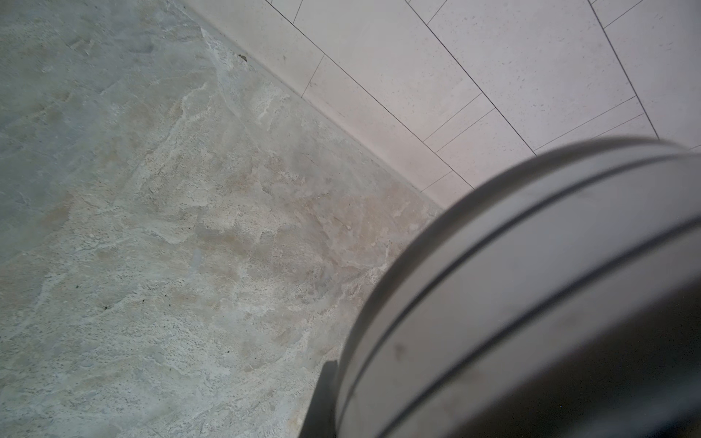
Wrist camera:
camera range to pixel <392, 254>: 43.6 cm
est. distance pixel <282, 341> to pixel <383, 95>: 40.6 cm
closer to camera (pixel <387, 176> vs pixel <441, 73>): pixel <441, 73>
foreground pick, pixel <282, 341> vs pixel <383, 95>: pixel <282, 341>
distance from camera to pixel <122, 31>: 30.0 cm
